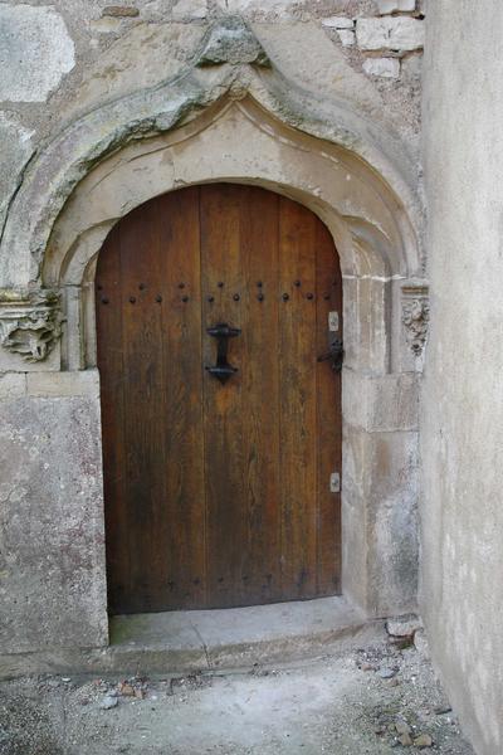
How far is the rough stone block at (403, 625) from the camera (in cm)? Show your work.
Opposite edges: (386, 629), (422, 623)
Physical size ≈ 16.0 cm
Apparent size = √((422 − 386)² + (629 − 623)²) = 36 px
Focal length ≈ 960 px
Depth = focal length × physical size ÷ apparent size = 960 × 16.0 ÷ 36 = 426.7 cm
